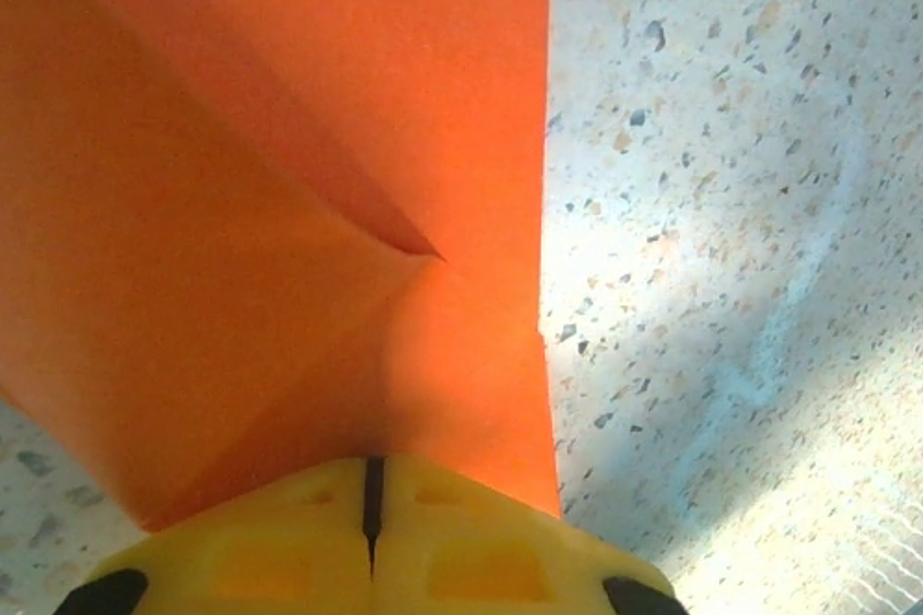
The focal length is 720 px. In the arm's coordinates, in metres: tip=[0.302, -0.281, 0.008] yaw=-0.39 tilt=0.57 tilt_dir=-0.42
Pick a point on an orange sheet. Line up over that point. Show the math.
Orange sheet: at (254, 293)
Spot straight below the gripper: (371, 490)
Error right in the image ≈ -0.014 m
Error up in the image ≈ 0.036 m
Image right, in the arm's axes = (cos(yaw), sin(yaw)) = (cos(-0.39), sin(-0.39)) = (0.925, -0.380)
Image up, in the arm's axes = (-sin(yaw), cos(yaw)) = (0.380, 0.925)
Move = error right * image right + error up * image up = -0.014 * (0.925, -0.380) + 0.036 * (0.380, 0.925) = (0.001, 0.039) m
Target = tip + move = (0.302, -0.281) + (0.001, 0.039) = (0.303, -0.242) m
Length of the move = sqrt(0.001^2 + 0.039^2) = 0.039 m
Lined up before the move (within 0.02 m)? 0.039 >= 0.02, so no
